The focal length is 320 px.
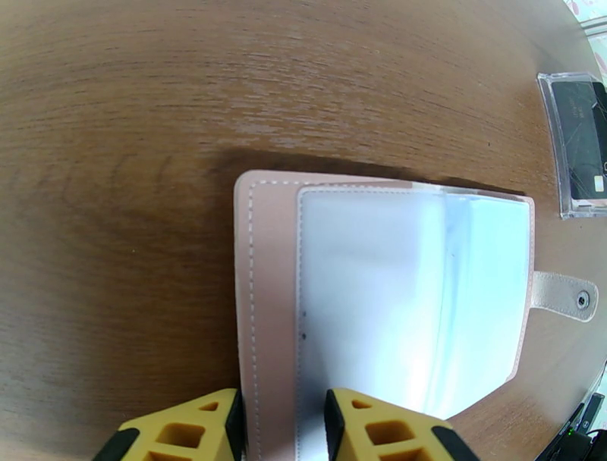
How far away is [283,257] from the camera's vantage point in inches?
3.34

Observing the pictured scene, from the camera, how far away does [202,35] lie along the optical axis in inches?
3.07

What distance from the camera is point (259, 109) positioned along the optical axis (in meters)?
0.086

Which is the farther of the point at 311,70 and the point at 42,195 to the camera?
the point at 311,70

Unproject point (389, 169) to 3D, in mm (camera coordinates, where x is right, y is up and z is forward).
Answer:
(33, 23, 100)

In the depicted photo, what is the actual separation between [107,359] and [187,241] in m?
0.043

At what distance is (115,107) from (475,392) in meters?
0.188

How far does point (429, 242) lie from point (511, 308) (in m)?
0.076

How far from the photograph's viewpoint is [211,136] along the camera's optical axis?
0.269ft

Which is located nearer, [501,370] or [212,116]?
[212,116]

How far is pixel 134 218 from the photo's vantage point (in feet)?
0.252

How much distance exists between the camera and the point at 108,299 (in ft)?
0.248

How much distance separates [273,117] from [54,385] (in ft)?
0.351

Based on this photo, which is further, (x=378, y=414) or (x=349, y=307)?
(x=349, y=307)

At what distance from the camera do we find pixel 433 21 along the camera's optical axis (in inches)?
4.16

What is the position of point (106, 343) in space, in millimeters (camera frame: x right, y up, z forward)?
(-52, -29, 76)

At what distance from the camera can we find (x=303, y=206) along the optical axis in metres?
0.086

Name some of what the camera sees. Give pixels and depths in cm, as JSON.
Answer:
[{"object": "table", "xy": [114, 114], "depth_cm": 7.3}, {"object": "card holder", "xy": [379, 302], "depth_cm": 9.5}]
